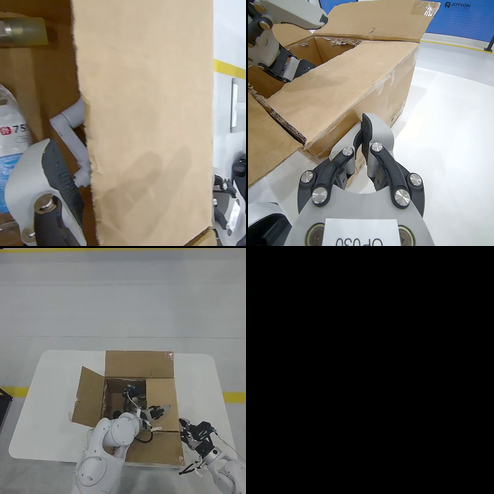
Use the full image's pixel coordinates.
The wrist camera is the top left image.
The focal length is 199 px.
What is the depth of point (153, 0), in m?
0.119
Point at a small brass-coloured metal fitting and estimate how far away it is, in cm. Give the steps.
Position in the image: (17, 31)
Edges: (11, 17), (12, 47)
Span in the image = √((12 - 11)² + (47 - 17)²) = 30 px
Physical span ≈ 2.7 cm
Distance = focal length × physical span / span in the image = 199 × 2.7 / 30 = 17.9 cm
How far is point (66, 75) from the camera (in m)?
0.233
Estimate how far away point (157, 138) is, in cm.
13.5
